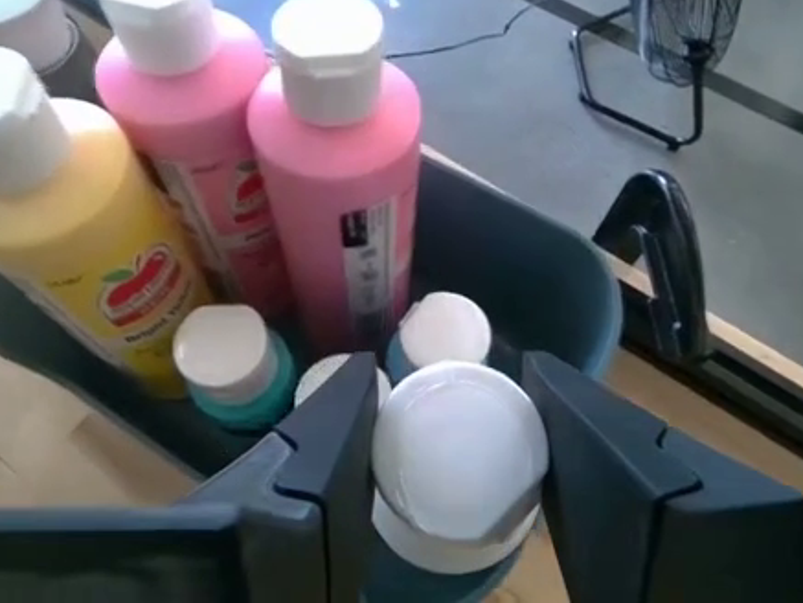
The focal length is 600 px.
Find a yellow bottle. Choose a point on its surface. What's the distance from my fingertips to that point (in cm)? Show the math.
Where the fingertips would meet: pixel (459, 373), depth ≈ 10.9 cm
Yellow bottle: pixel (45, 197), depth ≈ 14.7 cm
Forward = object depth - fingertip depth = 14.7 - 10.9 = 3.8 cm
Right of the fingertips ≈ -9.9 cm
Down from the fingertips ≈ -3.7 cm
Total distance = √(forward² + right² + down²) = √(3.8² + (-9.9)² + (-3.7)²) = 11.2 cm
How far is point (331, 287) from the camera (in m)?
0.212
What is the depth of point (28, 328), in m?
0.211
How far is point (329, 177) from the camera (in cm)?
16.0
